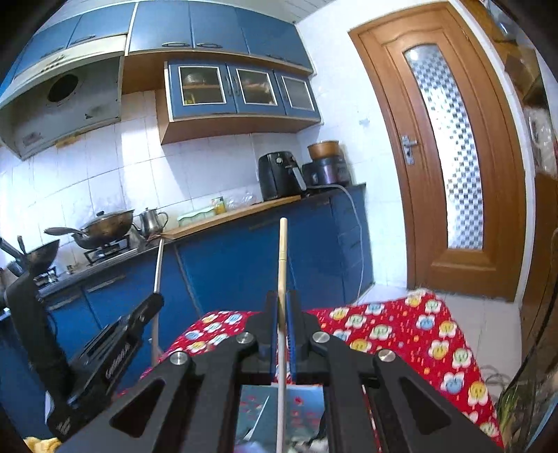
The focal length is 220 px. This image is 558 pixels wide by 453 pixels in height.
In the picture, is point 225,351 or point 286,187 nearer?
point 225,351

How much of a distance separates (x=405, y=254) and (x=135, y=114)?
1985 millimetres

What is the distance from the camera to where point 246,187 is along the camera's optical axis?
4.614 feet

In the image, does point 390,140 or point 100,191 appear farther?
point 390,140

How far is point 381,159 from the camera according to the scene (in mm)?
1222

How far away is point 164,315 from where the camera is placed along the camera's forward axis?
0.65 m

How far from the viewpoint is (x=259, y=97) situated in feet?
3.53

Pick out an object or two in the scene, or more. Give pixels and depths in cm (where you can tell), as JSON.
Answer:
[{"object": "red flower cloth", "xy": [401, 335], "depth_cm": 29.4}, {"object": "wooden stick", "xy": [283, 258]}]

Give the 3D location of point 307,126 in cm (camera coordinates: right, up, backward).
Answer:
(22.2, 91.5, -151.1)

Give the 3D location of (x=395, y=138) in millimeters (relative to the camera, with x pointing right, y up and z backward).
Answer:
(722, 645, -1082)

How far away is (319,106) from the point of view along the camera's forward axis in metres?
1.39

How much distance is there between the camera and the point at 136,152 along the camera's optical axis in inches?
37.34

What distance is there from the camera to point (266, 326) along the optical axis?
8.8cm

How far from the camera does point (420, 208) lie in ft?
3.69

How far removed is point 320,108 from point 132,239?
1.56 metres

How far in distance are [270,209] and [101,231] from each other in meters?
0.72

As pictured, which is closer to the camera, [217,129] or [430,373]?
[430,373]

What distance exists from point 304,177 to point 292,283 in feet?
2.49
